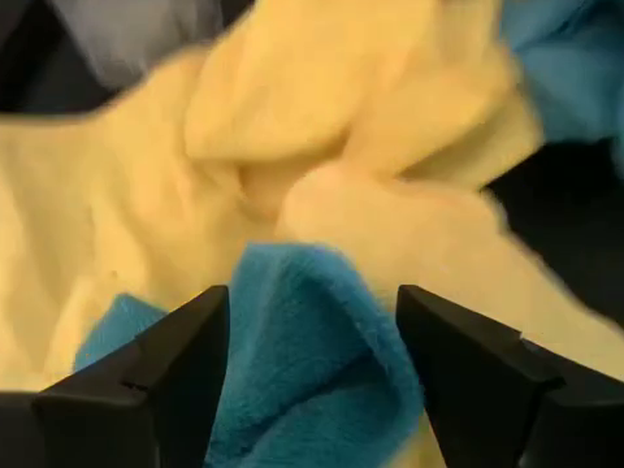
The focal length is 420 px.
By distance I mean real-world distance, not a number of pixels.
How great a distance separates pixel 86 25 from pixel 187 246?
0.119 m

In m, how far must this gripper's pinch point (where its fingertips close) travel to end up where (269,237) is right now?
0.076

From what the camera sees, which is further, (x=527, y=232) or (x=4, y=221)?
(x=527, y=232)

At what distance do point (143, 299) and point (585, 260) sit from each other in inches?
7.91

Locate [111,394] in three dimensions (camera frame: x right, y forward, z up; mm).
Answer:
(-27, 54, -21)

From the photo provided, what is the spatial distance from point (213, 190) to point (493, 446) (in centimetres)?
14.4

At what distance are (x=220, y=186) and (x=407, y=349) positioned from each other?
0.114 m

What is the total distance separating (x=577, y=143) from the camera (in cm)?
22.8

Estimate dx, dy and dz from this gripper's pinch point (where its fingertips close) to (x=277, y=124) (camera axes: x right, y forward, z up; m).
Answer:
(-0.015, 0.059, 0.064)

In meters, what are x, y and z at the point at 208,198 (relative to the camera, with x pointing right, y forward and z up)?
(-0.046, 0.182, 0.016)

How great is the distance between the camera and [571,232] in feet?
0.699

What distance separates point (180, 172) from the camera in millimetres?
185

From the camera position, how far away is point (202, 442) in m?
0.080

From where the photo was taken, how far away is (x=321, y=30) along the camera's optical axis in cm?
16.1

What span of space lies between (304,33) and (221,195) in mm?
73

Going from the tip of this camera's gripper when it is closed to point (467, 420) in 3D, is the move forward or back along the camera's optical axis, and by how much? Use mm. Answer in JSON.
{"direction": "back", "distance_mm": 32}

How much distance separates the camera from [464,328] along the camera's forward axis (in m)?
0.081

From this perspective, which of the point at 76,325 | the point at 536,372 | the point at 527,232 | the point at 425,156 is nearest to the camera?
the point at 536,372

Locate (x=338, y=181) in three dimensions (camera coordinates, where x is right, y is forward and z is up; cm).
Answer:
(1.0, 16.1, 2.0)

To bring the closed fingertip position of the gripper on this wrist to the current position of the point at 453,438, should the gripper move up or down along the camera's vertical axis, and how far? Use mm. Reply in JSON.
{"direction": "down", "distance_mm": 20}

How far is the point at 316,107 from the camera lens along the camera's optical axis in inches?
6.45

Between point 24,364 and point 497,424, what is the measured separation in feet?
0.512

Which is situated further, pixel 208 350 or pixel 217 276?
pixel 217 276

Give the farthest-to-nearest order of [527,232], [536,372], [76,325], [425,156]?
[527,232]
[425,156]
[76,325]
[536,372]

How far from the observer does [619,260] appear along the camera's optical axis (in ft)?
0.687

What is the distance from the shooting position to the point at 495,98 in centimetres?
17.3

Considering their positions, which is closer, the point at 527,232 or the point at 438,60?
the point at 438,60
